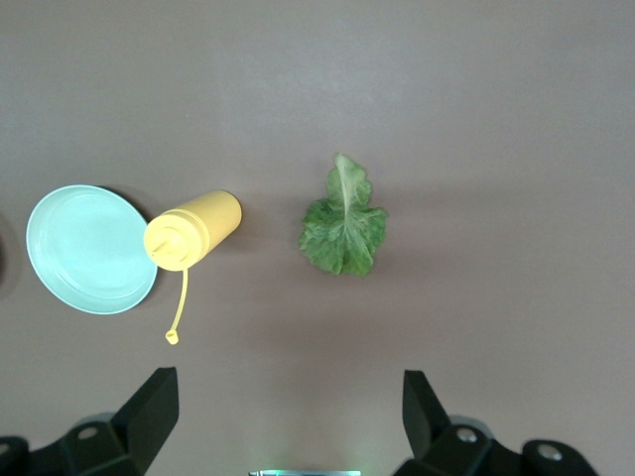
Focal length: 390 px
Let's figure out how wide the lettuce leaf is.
Maybe 11.3 centimetres.

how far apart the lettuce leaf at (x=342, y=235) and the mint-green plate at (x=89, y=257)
~38.8 centimetres

